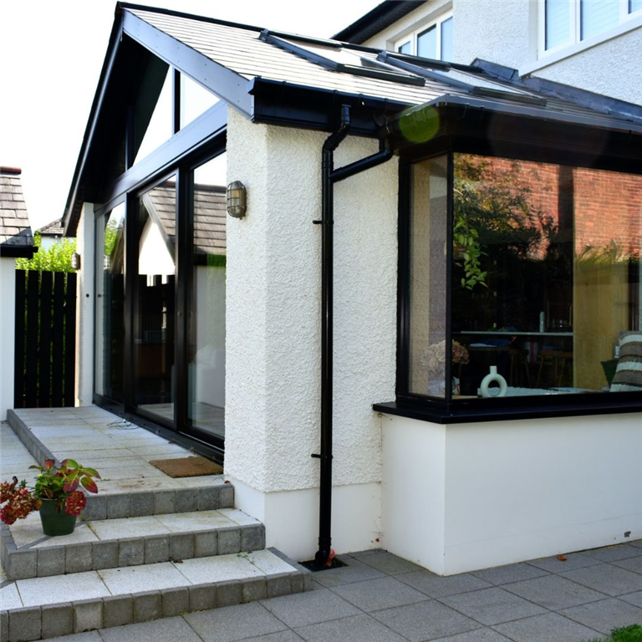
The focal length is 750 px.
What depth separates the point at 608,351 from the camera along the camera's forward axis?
6.09 metres

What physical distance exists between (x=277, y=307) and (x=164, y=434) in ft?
9.59

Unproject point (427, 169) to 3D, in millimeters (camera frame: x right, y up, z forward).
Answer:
(771, 1097, 5426)

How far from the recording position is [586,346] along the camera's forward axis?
235 inches

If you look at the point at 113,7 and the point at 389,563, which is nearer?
the point at 389,563

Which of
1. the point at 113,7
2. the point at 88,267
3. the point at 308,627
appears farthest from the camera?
the point at 88,267

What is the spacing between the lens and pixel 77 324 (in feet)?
36.7

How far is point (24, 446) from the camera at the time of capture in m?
7.78

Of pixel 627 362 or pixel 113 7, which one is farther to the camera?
pixel 113 7

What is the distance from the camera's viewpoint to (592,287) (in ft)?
19.8

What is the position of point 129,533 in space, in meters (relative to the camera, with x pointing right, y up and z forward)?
(-1.20, -1.33, 4.70)

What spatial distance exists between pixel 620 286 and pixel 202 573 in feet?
13.3

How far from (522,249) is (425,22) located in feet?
26.4

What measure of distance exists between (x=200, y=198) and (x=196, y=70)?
1.34 metres

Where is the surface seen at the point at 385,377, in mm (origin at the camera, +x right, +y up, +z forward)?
(481, -419, 5566)

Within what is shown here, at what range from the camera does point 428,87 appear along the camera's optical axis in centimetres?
644

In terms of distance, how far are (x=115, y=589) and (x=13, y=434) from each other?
520 cm

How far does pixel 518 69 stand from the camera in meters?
9.86

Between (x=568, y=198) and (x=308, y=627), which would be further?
(x=568, y=198)

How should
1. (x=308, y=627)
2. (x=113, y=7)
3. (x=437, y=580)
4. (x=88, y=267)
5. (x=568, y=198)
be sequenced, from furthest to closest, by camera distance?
1. (x=88, y=267)
2. (x=113, y=7)
3. (x=568, y=198)
4. (x=437, y=580)
5. (x=308, y=627)

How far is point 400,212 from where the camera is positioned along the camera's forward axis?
560 cm

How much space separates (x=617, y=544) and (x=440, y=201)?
293 cm

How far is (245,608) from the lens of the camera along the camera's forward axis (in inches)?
169
